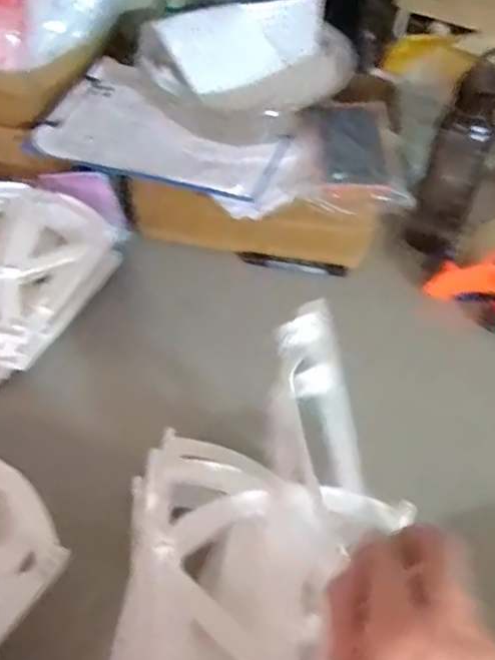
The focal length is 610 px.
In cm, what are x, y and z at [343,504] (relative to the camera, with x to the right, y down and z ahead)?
(8.0, 14.8, 52.4)

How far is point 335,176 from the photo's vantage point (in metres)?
0.70

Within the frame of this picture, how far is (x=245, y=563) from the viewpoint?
51.1 centimetres

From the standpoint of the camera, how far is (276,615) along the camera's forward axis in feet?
1.58

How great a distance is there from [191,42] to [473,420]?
614mm

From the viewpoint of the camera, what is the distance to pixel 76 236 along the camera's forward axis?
741 millimetres

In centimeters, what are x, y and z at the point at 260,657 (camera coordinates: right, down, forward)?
(0.9, 25.0, 46.4)

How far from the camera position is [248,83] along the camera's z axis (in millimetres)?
810

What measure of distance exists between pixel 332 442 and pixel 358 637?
110 millimetres

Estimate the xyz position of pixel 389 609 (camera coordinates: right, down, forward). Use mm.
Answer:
(71, 141, 313)

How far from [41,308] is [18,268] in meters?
0.07

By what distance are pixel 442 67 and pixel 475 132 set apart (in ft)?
0.84

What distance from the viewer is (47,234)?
733mm

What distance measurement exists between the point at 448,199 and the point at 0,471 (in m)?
0.59

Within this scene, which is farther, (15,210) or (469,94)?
(15,210)

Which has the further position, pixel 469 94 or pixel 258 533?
pixel 469 94

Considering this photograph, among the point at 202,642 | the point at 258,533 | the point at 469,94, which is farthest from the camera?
the point at 469,94

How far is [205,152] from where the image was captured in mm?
744

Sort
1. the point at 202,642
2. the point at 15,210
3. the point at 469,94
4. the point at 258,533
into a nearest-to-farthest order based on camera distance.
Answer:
the point at 202,642, the point at 258,533, the point at 469,94, the point at 15,210

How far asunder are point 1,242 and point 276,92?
40.1 centimetres

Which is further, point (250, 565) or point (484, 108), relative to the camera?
point (484, 108)

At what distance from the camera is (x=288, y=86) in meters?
0.81

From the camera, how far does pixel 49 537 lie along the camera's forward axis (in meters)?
0.52
